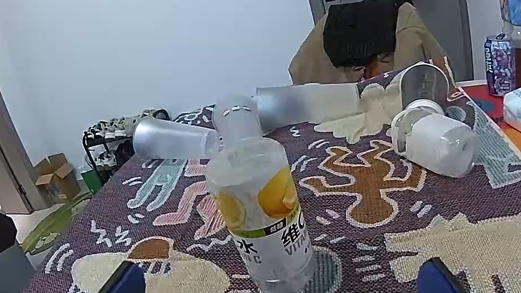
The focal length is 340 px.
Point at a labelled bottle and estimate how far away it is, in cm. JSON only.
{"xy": [252, 189], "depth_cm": 23.2}
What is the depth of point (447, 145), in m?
0.35
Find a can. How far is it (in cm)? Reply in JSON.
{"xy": [497, 48], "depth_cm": 50.7}
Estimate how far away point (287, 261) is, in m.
0.27
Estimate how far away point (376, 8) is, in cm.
104.1
